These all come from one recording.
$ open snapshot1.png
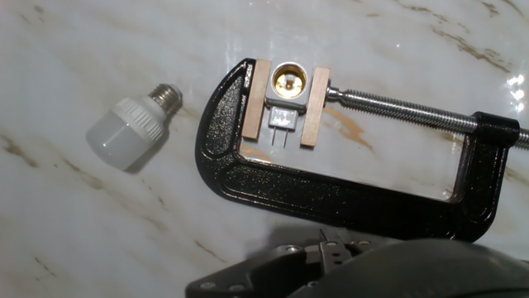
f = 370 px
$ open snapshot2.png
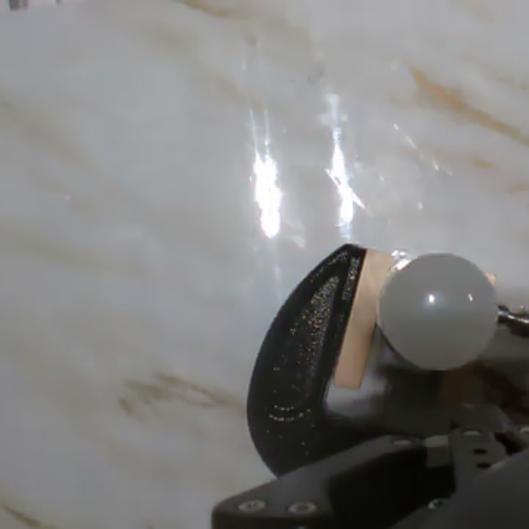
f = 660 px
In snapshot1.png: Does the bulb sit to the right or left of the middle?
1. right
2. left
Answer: 2
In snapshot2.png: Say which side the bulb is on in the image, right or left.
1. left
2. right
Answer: 2
